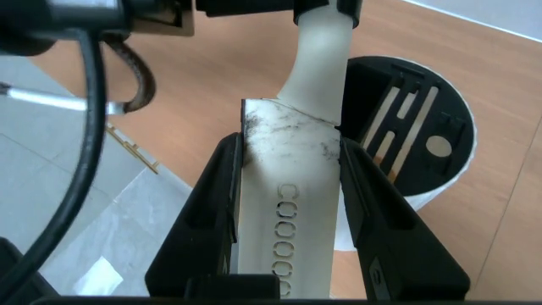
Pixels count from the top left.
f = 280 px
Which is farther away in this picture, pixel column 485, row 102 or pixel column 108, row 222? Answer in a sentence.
As for pixel column 485, row 102 and pixel column 108, row 222, the farther away is pixel column 108, row 222.

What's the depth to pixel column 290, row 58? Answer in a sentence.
From the lens, pixel column 290, row 58 is about 0.568 m away.

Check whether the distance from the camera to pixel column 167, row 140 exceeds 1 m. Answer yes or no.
No

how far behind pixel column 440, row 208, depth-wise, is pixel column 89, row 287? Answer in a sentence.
Behind pixel column 440, row 208, at a greater camera distance, sits pixel column 89, row 287, by 0.767 m.

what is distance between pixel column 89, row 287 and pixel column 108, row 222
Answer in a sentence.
The distance from pixel column 89, row 287 to pixel column 108, row 222 is 0.281 m.

